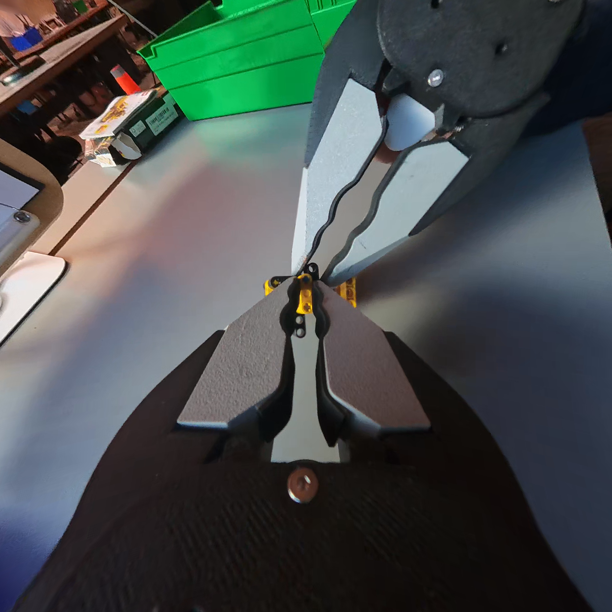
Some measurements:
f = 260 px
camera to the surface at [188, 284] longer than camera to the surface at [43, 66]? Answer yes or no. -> no
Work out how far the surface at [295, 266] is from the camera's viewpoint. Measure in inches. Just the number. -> 6.3
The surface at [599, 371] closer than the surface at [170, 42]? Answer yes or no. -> yes
